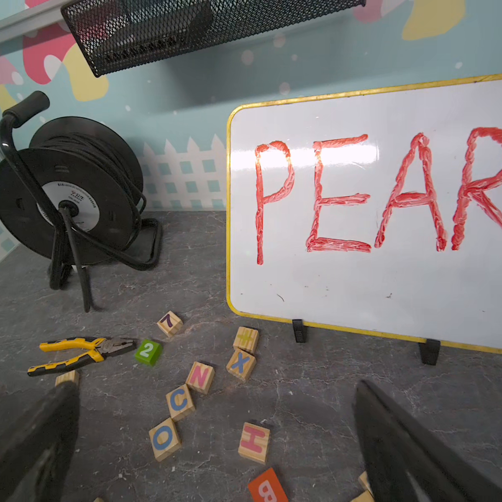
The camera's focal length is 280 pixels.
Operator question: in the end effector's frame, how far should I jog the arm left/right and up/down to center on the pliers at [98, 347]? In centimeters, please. Go 19.2 centimeters left and 25.5 centimeters down.
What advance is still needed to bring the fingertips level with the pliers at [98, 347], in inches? It's 10.7 inches.
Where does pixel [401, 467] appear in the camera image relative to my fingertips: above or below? Pixel [401, 467] appears below the fingertips in the camera image.
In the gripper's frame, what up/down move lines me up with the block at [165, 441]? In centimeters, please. Go 26.1 centimeters down.
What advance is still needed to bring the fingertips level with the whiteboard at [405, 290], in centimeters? About 22.6 centimeters.
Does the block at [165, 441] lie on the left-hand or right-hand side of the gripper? Confirmed: left.
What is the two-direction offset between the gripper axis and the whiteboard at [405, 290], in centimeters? You'd move 23.1 centimeters right and 11.5 centimeters down.
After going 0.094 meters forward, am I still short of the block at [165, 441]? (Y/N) Y
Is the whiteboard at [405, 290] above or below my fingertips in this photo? In the photo, the whiteboard at [405, 290] is above the fingertips.
